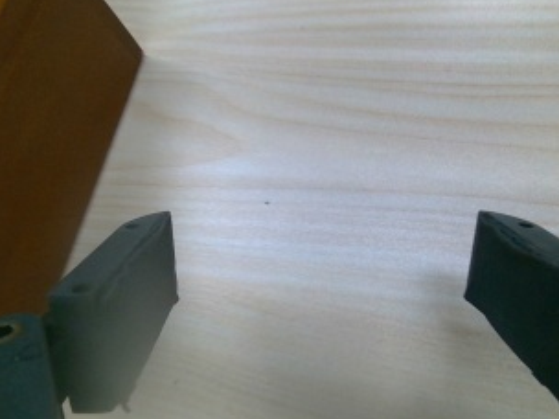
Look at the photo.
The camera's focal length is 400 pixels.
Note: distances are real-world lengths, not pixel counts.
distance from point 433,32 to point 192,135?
approximately 0.10 m
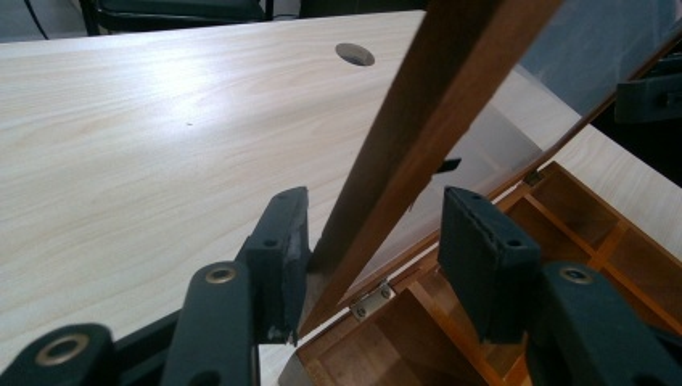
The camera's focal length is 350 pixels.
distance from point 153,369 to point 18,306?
approximately 0.16 m
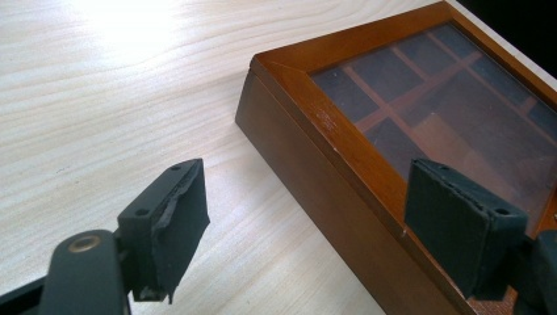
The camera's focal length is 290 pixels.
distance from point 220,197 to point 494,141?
approximately 0.22 m
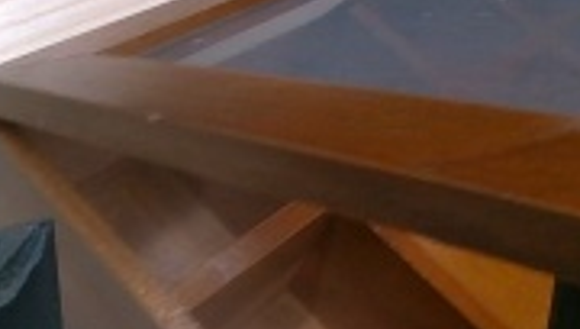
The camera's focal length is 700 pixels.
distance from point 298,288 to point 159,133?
approximately 0.11 m
